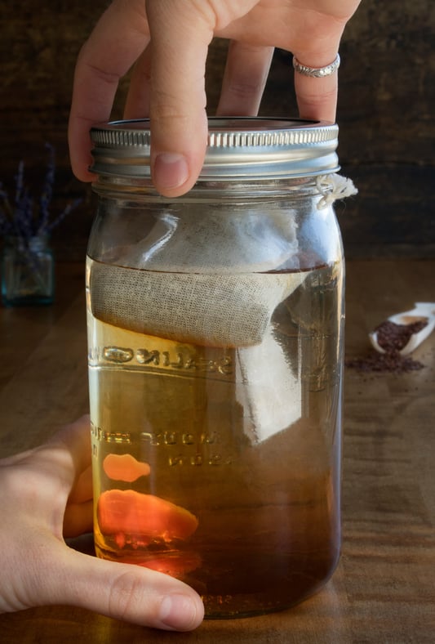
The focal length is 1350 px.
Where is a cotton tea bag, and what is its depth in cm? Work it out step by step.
Pixel: (200, 278)
Edges: (92, 299), (296, 260)
Size in pixels = √((296 - 92)² + (299 - 260)²) = 208 px
Actual size ≈ 7.6 cm
Distance = focal length × actual size / size in pixels = 1350 × 7.6 / 208 = 49.3 cm
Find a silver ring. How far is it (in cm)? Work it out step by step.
Pixel: (317, 69)
Edges: (295, 69), (338, 68)
Size in pixels = √((338 - 295)² + (69 - 68)²) = 43 px
Actual size ≈ 1.8 cm
Distance = focal length × actual size / size in pixels = 1350 × 1.8 / 43 = 56.5 cm
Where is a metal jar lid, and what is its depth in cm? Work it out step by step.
Pixel: (225, 149)
Edges: (93, 149), (335, 149)
Size in pixels = 335 - 93 = 242 px
Actual size ≈ 8.5 cm
Distance = focal length × actual size / size in pixels = 1350 × 8.5 / 242 = 47.4 cm
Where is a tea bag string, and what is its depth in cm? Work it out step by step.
Pixel: (334, 189)
Edges: (320, 193), (352, 183)
Size in pixels = √((352 - 320)² + (193 - 183)²) = 34 px
Actual size ≈ 1.3 cm
Distance = focal length × actual size / size in pixels = 1350 × 1.3 / 34 = 51.6 cm
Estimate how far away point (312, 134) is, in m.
0.48
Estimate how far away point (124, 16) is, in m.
0.52
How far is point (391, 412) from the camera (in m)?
0.71
